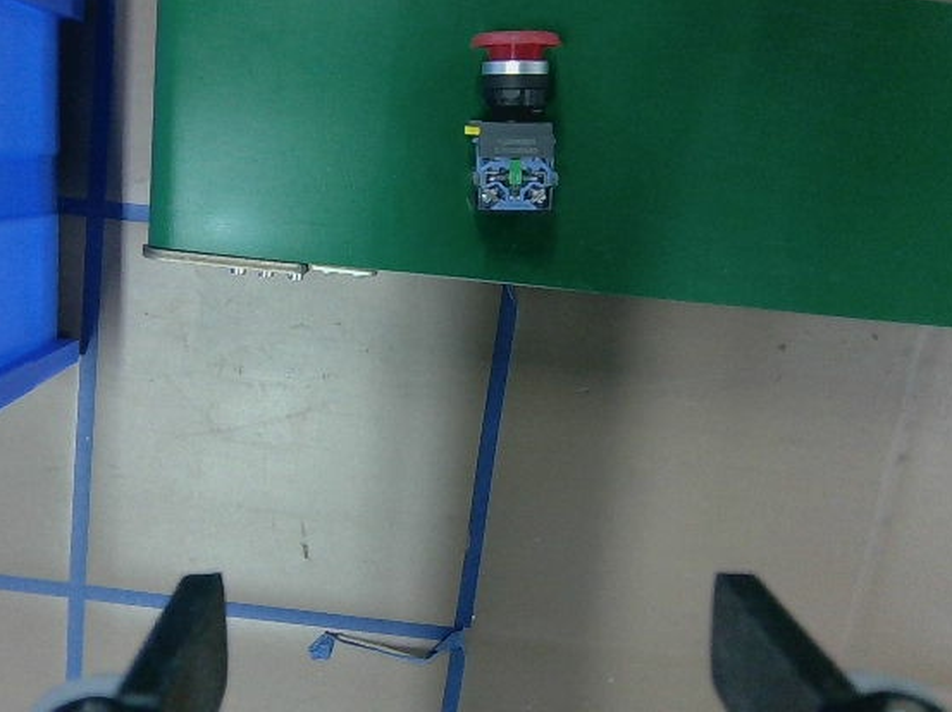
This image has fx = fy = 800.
What move do the gripper fingers need, in their own frame, to reach the long green conveyor belt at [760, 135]? In centimetres, please. Round it.
Approximately 15 cm to the right, 11 cm up and 23 cm forward.
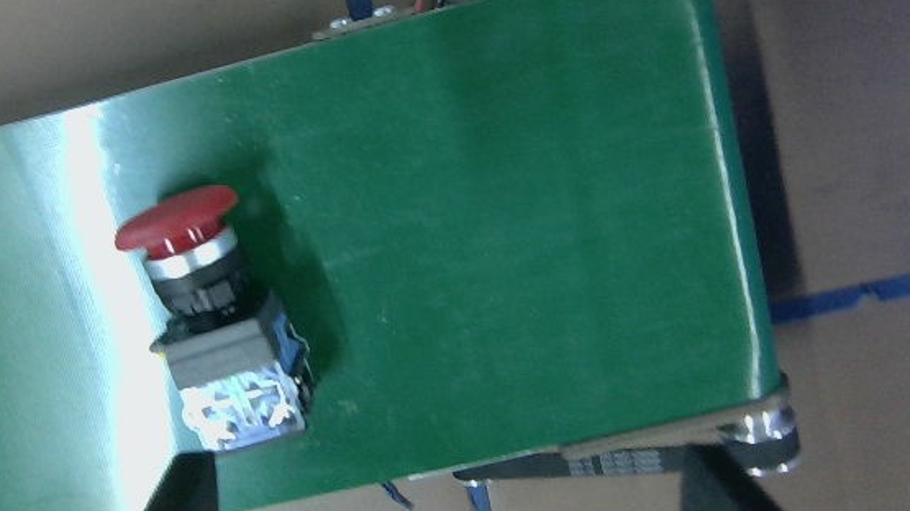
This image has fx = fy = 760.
What move do the gripper fingers need, in their own frame, to reach the long green conveyor belt? In centimetres, please. Round it.
Approximately 2 cm to the right, 4 cm up and 9 cm forward.
